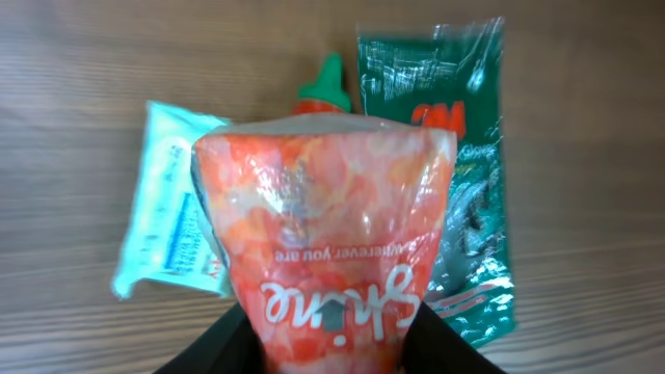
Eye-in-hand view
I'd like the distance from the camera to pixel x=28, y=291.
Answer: about 21.8 centimetres
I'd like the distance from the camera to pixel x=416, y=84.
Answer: about 27.5 centimetres
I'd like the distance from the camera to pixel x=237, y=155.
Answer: about 6.4 centimetres
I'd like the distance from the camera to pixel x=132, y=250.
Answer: about 21.0 centimetres
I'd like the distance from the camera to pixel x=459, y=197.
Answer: about 29.8 centimetres
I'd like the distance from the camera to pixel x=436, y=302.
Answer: about 30.0 centimetres
